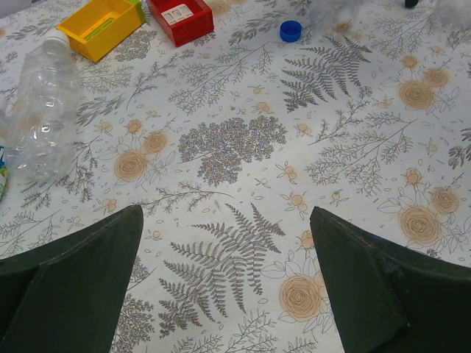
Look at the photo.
Operator: If the camera were pointing due north, would the bottle located at (41, 130) be west or east of the blue cap located at (290, 29)?
Robot: west
Operator: At the same distance, could all of the bottle located at (41, 130) be captured in a frame sized to just contain the blue cap located at (290, 29)?
Robot: no
Operator: Which would need a bigger patch of clear table to be put down, the bottle located at (41, 130) or the blue cap located at (290, 29)?
Robot: the bottle
Operator: Suppose the bottle located at (41, 130) gets towed away from the blue cap located at (290, 29). Which side of the bottle located at (41, 130) is at the front, left or right?
Robot: left
